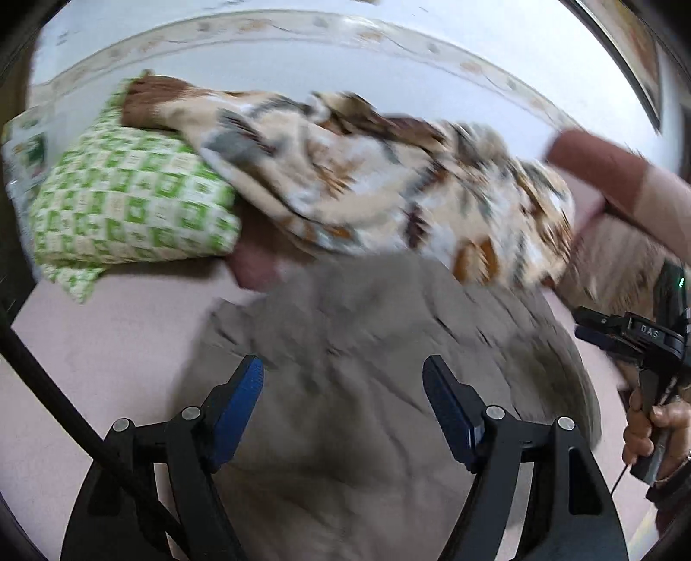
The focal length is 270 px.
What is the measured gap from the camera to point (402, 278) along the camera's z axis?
0.29m

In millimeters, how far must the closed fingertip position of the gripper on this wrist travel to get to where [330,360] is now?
115

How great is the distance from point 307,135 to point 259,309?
33.0 cm

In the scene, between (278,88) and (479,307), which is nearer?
(479,307)

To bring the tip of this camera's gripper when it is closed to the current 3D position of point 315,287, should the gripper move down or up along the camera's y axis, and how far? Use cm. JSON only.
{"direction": "up", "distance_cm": 3.5}

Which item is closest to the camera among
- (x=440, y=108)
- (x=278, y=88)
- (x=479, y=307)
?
(x=479, y=307)

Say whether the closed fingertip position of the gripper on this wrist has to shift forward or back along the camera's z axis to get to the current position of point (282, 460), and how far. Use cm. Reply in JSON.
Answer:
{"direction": "forward", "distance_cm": 3.3}

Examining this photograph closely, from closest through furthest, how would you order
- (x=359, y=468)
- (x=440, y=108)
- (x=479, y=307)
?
(x=359, y=468) < (x=479, y=307) < (x=440, y=108)

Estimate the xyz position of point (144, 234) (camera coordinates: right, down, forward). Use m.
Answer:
(-0.284, -0.076, 0.296)

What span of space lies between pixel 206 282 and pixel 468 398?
1.492ft

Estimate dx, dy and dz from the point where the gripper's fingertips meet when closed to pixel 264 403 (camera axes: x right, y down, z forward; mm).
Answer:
(-63, 58, 62)

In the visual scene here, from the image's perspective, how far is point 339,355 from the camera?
241mm

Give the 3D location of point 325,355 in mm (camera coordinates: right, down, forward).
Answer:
(-17, 63, 242)

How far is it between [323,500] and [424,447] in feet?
0.29

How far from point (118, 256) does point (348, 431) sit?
17.03 inches

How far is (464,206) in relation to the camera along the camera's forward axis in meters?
0.47

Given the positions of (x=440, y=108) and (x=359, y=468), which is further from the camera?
(x=440, y=108)

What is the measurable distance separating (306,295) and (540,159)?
998 mm

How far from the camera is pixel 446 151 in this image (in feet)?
1.60

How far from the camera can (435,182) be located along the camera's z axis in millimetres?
454

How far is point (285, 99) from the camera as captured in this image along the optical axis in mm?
437

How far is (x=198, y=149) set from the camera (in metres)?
0.30

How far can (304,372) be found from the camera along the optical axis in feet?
0.75

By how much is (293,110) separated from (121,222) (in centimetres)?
37.6

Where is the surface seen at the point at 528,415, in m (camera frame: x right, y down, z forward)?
(0.193, 0.134, 0.205)

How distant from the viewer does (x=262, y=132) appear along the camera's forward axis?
39.4 centimetres
